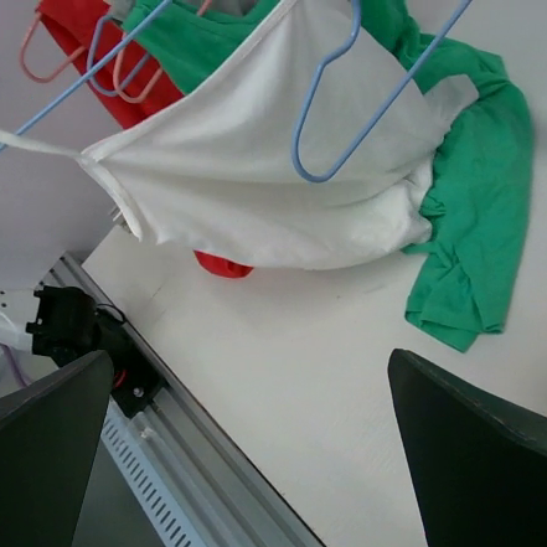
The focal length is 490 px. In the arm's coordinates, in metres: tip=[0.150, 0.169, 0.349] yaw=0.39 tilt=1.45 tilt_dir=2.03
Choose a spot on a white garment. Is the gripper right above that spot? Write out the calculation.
White garment: pixel (204, 179)
Going straight down, the gripper lands at: (450, 509)
Offset right in the image ≈ -0.110 m
Offset up in the image ≈ 0.234 m
Image right, in the arm's axes = (cos(yaw), sin(yaw)) = (cos(0.39), sin(0.39)) = (0.925, 0.380)
Image up, in the arm's axes = (-sin(yaw), cos(yaw)) = (-0.380, 0.925)
Move = offset right × image right + offset up × image up = -0.110 × (0.925, 0.380) + 0.234 × (-0.380, 0.925) = (-0.191, 0.175) m
Goal = tip + move = (0.150, 0.169) + (-0.191, 0.175) = (-0.041, 0.344) m
Distance to move = √((-0.191)² + 0.175²) = 0.259 m
Lined up (within 0.02 m)? 0.259 ≥ 0.02, so no
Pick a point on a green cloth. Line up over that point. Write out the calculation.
Green cloth: pixel (476, 205)
Going straight down, the gripper lands at: (450, 509)
Offset right in the image ≈ 0.085 m
Offset up in the image ≈ 0.276 m
Image right, in the arm's axes = (cos(yaw), sin(yaw)) = (cos(0.39), sin(0.39)) = (0.925, 0.380)
Image up, in the arm's axes = (-sin(yaw), cos(yaw)) = (-0.380, 0.925)
Move = offset right × image right + offset up × image up = 0.085 × (0.925, 0.380) + 0.276 × (-0.380, 0.925) = (-0.026, 0.288) m
Goal = tip + move = (0.150, 0.169) + (-0.026, 0.288) = (0.124, 0.457) m
Distance to move = √((-0.026)² + 0.288²) = 0.289 m
Lined up before moving (within 0.02 m)? 0.289 ≥ 0.02, so no
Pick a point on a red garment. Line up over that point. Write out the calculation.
Red garment: pixel (68, 19)
Going straight down, the gripper lands at: (450, 509)
Offset right in the image ≈ -0.177 m
Offset up in the image ≈ 0.352 m
Image right, in the arm's axes = (cos(yaw), sin(yaw)) = (cos(0.39), sin(0.39)) = (0.925, 0.380)
Image up, in the arm's axes = (-sin(yaw), cos(yaw)) = (-0.380, 0.925)
Move = offset right × image right + offset up × image up = -0.177 × (0.925, 0.380) + 0.352 × (-0.380, 0.925) = (-0.297, 0.258) m
Goal = tip + move = (0.150, 0.169) + (-0.297, 0.258) = (-0.147, 0.427) m
Distance to move = √((-0.297)² + 0.258²) = 0.393 m
Lined up before moving (within 0.02 m)? 0.393 ≥ 0.02, so no
